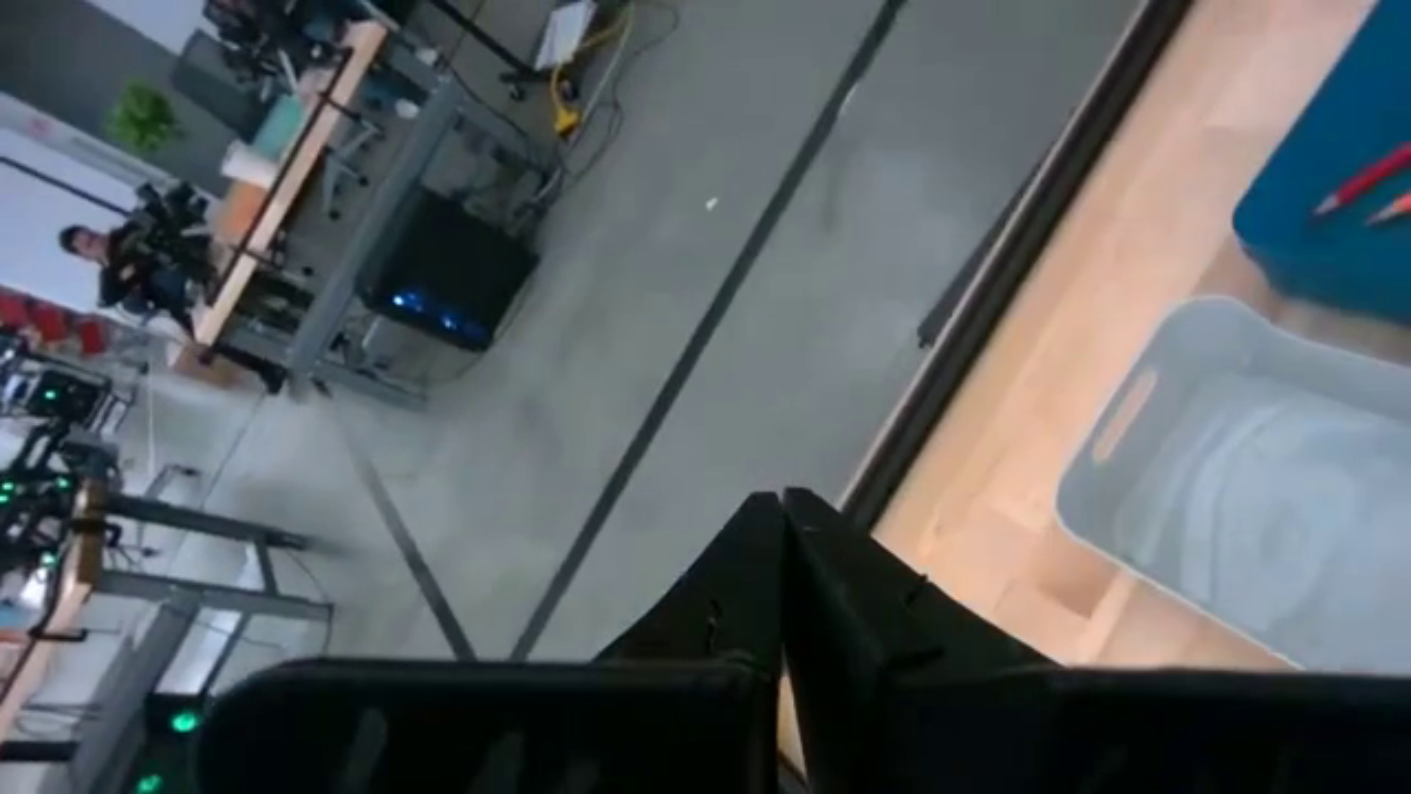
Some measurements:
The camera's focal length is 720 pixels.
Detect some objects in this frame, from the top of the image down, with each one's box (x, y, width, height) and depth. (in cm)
- wooden desk: [875, 0, 536, 670]; 45.5 cm
- blue plastic bin: [1232, 0, 179, 324]; 37.9 cm
- wooden desk: [194, 22, 194, 322]; 247.0 cm
- green plant: [106, 82, 75, 72]; 218.1 cm
- black computer tower: [359, 187, 179, 164]; 261.2 cm
- clear plastic bin: [1056, 298, 355, 375]; 36.9 cm
- black computer tower: [24, 366, 84, 60]; 427.3 cm

